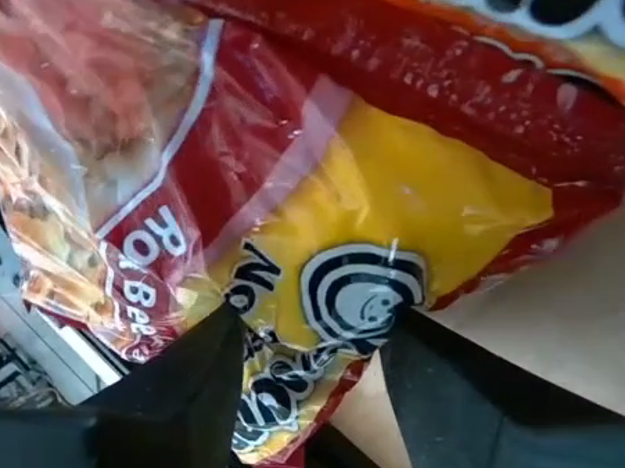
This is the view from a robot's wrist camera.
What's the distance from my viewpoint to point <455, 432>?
The depth is 0.072 m.

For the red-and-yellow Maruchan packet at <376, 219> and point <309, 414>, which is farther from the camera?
Point <309, 414>, by depth.

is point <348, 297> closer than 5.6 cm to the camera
No

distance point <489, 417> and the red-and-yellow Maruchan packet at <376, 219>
They're about 0.036 m apart.

